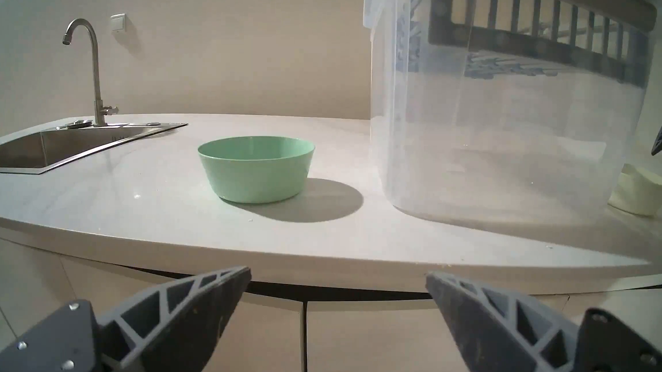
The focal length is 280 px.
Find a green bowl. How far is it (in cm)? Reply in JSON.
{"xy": [247, 169], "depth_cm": 23.7}
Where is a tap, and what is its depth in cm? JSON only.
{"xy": [101, 111], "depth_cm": 68.8}
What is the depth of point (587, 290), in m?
0.188
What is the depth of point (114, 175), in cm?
33.1
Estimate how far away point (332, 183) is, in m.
0.332
